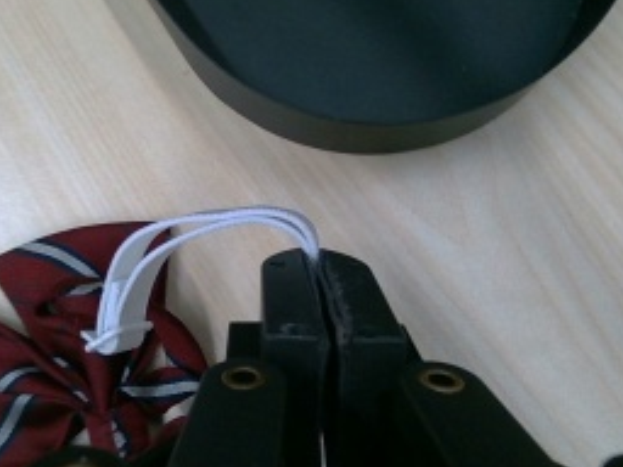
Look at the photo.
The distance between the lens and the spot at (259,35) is 7 inches.
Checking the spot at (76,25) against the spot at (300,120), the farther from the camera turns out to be the spot at (76,25).
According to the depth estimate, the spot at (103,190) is 7 inches from the camera.
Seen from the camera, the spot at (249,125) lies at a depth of 7 inches.
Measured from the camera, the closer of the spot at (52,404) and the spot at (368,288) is the spot at (368,288).
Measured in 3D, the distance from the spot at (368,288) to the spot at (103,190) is 5 inches.
